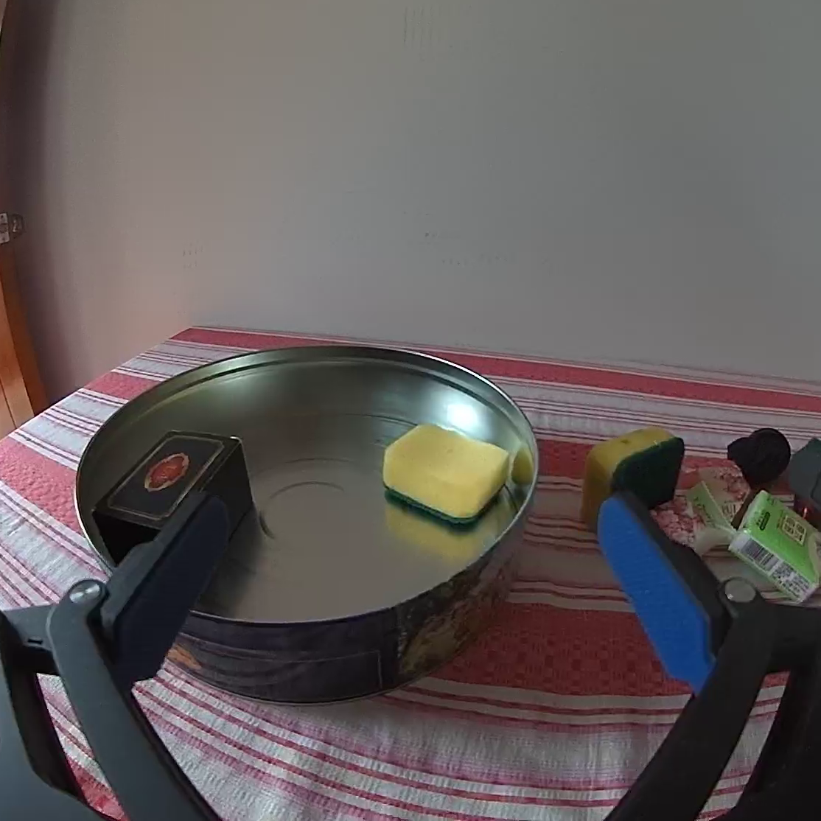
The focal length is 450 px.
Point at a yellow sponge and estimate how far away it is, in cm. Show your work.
Pixel: (444, 479)
Endpoints: (383, 459), (504, 490)
Size in pixels = sqrt((504 - 383)^2 + (490 - 459)^2) = 125 px
Real size: about 7.3 cm
Depth = focal length * real size / size in pixels = 450 * 7.3 / 125 = 26.3 cm
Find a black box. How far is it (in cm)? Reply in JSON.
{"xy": [167, 479], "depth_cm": 20.3}
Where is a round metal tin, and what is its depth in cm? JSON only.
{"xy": [351, 667], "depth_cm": 13.8}
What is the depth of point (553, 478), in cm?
29.2
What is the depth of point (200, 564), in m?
0.087
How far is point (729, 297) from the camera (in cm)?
43.7
